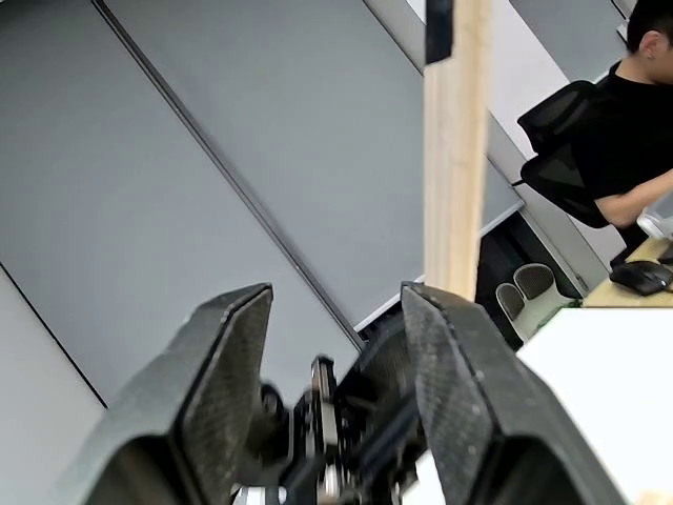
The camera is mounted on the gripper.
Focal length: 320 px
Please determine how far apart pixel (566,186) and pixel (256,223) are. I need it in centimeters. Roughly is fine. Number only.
118
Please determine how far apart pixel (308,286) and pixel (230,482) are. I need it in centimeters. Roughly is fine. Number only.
139
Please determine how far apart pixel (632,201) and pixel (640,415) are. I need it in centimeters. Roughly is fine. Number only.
76
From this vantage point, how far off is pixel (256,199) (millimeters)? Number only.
1458
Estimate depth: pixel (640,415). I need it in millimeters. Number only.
331
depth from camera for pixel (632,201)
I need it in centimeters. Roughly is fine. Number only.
83
